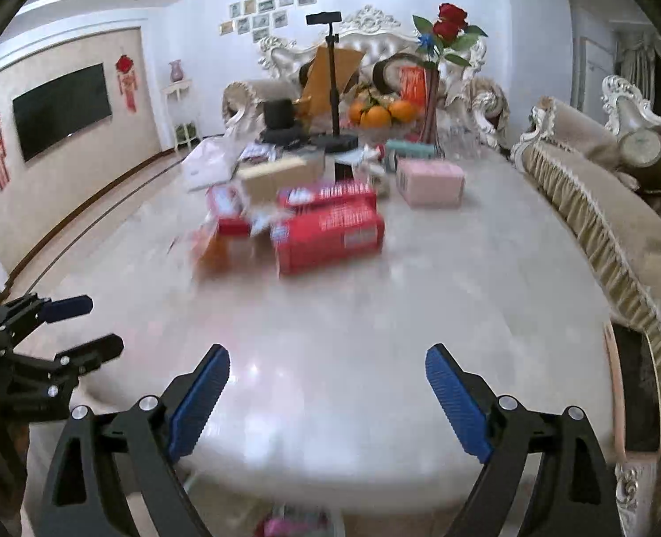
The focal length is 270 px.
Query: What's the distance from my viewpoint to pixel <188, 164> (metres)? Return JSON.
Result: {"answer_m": 0.426}
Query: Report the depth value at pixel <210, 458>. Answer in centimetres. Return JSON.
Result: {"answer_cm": 12.5}
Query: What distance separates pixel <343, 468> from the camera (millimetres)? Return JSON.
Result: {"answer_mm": 121}
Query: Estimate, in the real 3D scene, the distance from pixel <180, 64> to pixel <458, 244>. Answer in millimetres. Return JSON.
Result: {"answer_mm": 3923}
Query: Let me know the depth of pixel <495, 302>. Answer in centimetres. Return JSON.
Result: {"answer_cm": 20.6}
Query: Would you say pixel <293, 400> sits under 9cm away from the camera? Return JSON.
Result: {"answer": false}
